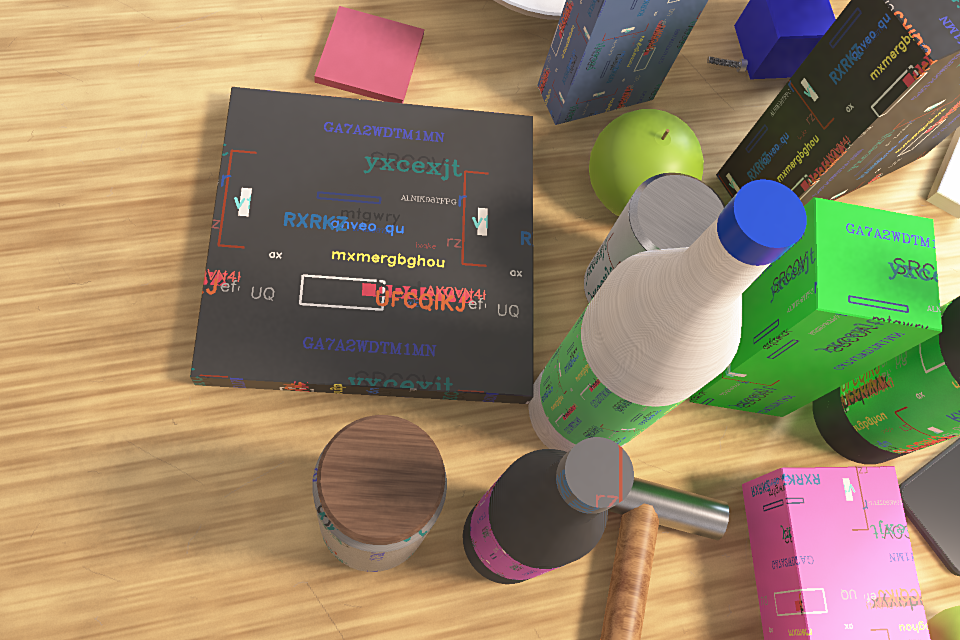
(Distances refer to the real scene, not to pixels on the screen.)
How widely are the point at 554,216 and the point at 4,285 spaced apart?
1.287ft

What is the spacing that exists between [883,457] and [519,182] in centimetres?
32.5

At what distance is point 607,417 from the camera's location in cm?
50.5

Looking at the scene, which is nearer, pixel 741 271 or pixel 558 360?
pixel 741 271

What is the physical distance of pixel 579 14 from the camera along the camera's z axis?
607 millimetres

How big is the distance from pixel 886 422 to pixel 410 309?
0.324 meters

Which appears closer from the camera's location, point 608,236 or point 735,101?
point 608,236

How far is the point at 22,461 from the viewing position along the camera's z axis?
21.99 inches

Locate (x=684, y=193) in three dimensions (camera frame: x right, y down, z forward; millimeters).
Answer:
(129, -80, 554)

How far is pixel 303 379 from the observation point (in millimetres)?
581

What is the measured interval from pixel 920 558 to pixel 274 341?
475 mm

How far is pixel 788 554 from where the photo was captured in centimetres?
55.3

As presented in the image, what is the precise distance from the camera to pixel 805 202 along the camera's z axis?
66.1 cm

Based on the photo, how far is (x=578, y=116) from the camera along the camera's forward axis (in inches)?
27.72

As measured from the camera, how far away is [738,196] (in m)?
0.345

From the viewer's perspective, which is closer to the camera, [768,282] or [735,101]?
[768,282]

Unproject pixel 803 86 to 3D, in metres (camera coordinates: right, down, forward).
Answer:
(0.214, -0.155, 0.582)
